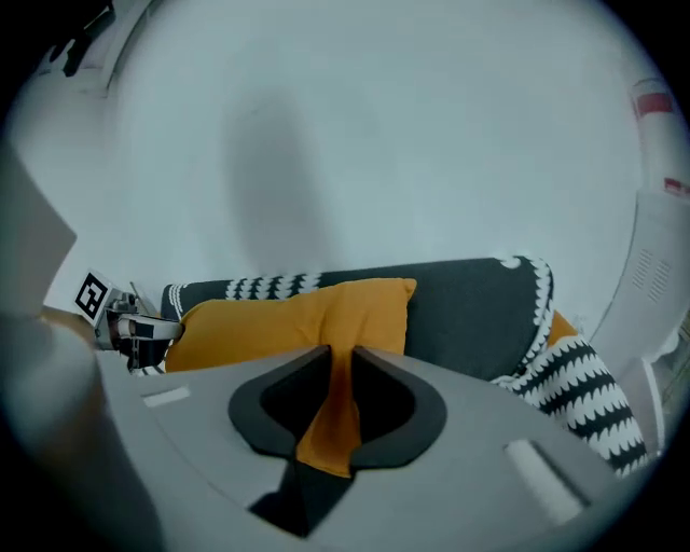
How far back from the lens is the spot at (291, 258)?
374mm.
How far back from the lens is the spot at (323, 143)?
255mm.
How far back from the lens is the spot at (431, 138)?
210mm.
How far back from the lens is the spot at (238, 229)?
381mm.
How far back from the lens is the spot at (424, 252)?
294mm.
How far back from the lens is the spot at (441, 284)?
228mm.
